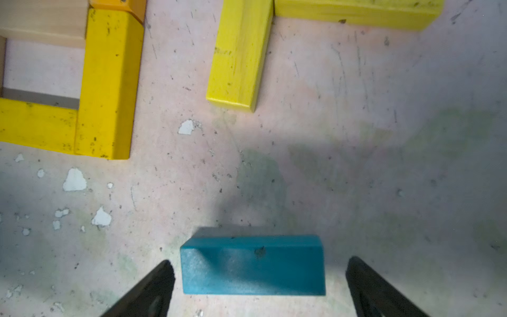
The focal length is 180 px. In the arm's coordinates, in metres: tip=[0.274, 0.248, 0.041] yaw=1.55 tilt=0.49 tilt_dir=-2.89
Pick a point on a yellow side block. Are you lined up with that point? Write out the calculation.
Yellow side block: at (409, 14)
Where the gripper would land: (258, 257)
Gap right in the image ≈ 0.082 m
Gap up in the image ≈ 0.130 m
Image right, in the arm's axes = (cos(yaw), sin(yaw)) = (cos(1.55), sin(1.55)) = (0.021, 1.000)
Image up, in the arm's axes = (-sin(yaw), cos(yaw)) = (-1.000, 0.021)
Move = gap right · image right + gap up · image up = 0.082 · (0.021, 1.000) + 0.130 · (-1.000, 0.021) = (-0.128, 0.085) m
New position = tip + move = (0.274, 0.248) + (-0.128, 0.085) = (0.146, 0.333) m
Length of the move = √((-0.128)² + 0.085²) = 0.154 m
Lined up (within 0.02 m)? 0.154 ≥ 0.02, so no
